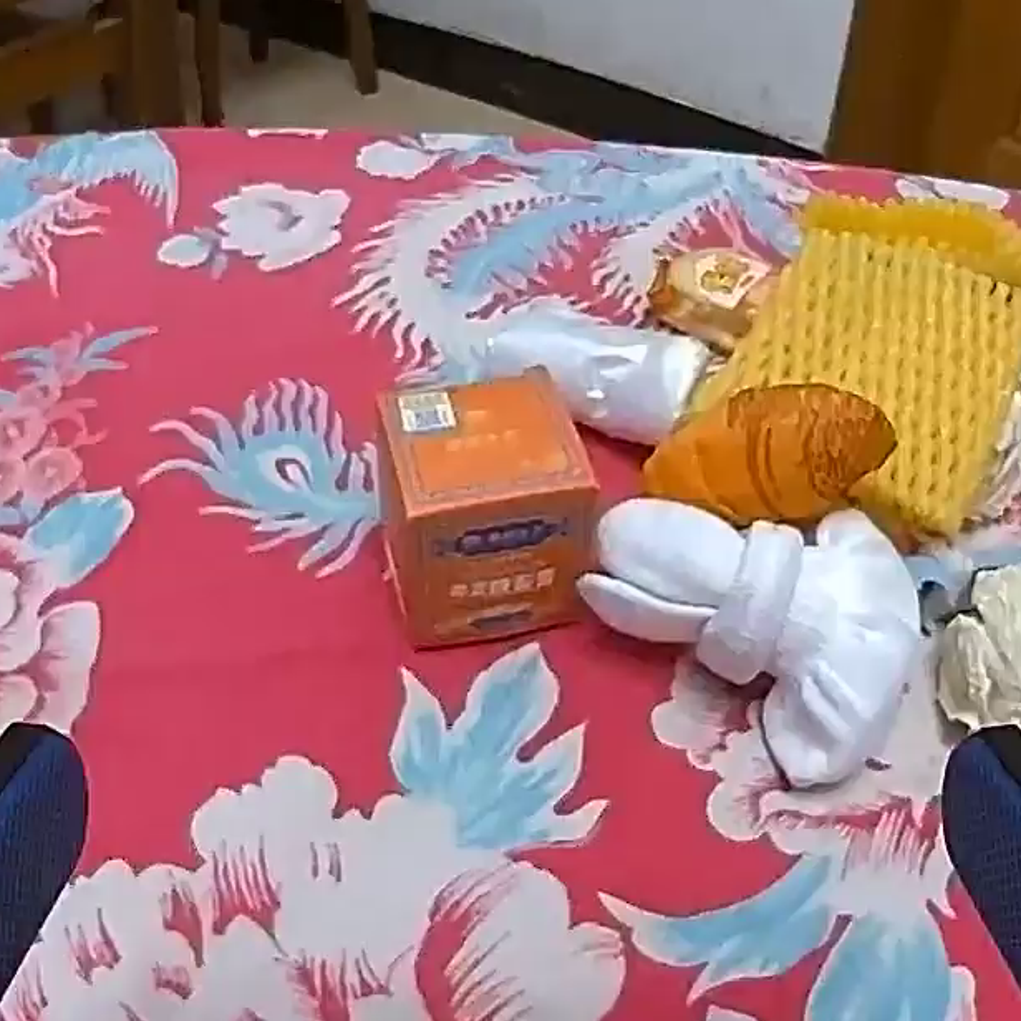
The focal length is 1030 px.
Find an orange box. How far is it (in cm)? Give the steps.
Position in the image: (486, 474)
Opposite edges: (473, 384), (510, 633)
Apparent size = √((510 - 473)² + (633 - 384)²) = 252 px
Physical size ≈ 6.2 cm
Distance from the camera = focal length · physical size / apparent size = 1030 · 6.2 / 252 = 25.3 cm
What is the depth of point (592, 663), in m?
0.255
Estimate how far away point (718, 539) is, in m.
0.233
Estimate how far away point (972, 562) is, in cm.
28.4
